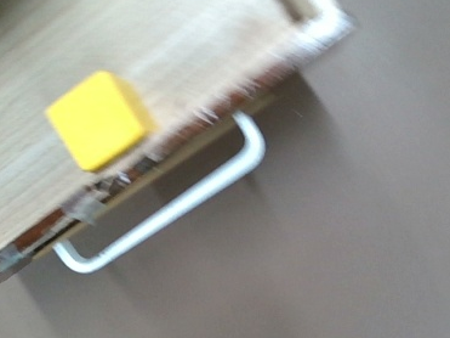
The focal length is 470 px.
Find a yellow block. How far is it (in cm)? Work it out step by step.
Pixel: (100, 118)
Endpoints: (64, 142), (136, 95)
Size in the image = √((136 − 64)² + (142 − 95)²) = 86 px
True size ≈ 5.9 cm
Depth = focal length × true size / size in the image = 470 × 5.9 / 86 = 32.2 cm
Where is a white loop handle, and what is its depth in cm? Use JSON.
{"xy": [248, 157], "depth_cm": 33.0}
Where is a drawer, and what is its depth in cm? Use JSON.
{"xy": [203, 5], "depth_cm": 33.3}
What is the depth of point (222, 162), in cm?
45.5
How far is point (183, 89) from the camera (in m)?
0.341
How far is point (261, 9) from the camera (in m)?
0.327
